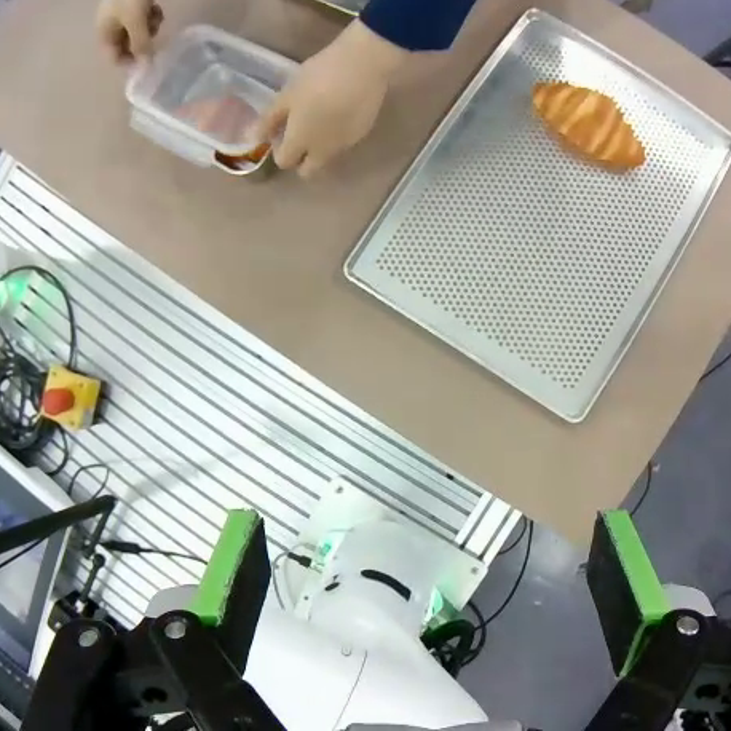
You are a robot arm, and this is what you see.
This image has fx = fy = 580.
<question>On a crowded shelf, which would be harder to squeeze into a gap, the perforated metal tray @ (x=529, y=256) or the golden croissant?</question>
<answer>the perforated metal tray</answer>
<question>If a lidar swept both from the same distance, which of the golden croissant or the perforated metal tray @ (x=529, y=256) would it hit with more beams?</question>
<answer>the perforated metal tray</answer>
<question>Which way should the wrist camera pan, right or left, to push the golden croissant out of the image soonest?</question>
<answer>left</answer>
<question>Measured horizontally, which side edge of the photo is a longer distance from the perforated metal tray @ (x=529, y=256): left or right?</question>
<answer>left</answer>
